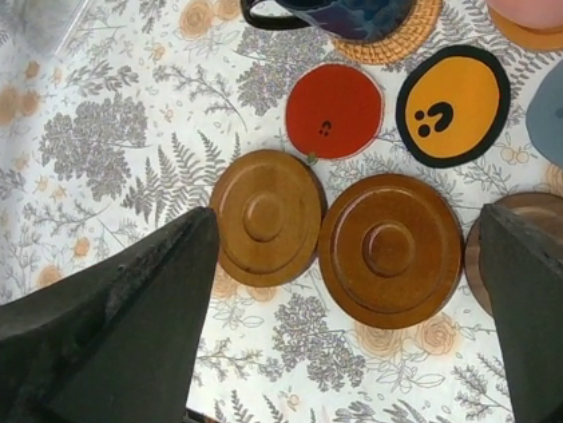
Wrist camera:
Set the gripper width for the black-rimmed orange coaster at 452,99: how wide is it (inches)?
3.5 inches
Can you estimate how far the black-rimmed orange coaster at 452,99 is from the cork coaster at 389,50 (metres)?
0.065 metres
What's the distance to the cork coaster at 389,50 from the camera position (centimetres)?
44.4 centimetres
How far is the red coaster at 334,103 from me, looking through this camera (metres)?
0.460 metres
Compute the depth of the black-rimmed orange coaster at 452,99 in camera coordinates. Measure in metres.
0.417 metres
